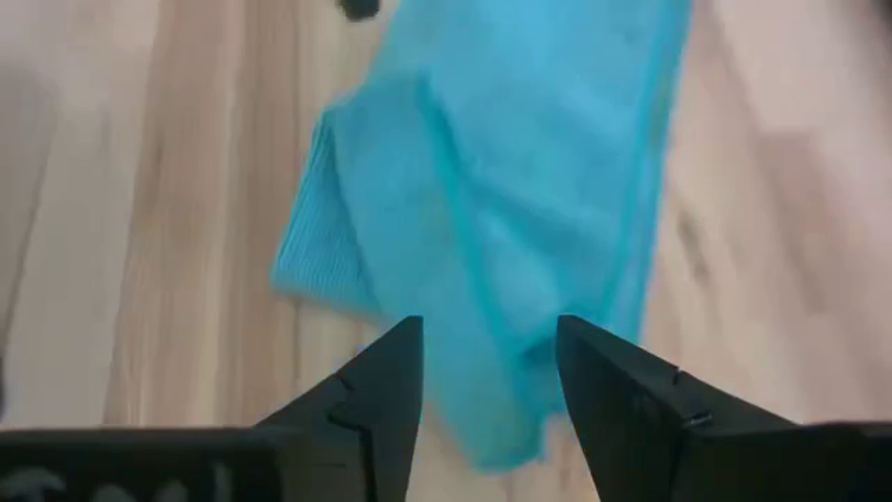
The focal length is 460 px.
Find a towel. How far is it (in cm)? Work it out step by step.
Position in the image: (488, 195)
Edges: (300, 188), (654, 246)
Apparent size = sqrt((654 - 300)^2 + (246 - 188)^2) = 359 px
Real size: about 16.3 cm
Distance = focal length * real size / apparent size = 460 * 16.3 / 359 = 20.9 cm
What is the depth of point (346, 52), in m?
0.240
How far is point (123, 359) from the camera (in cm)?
18.8
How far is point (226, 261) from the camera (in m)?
0.202
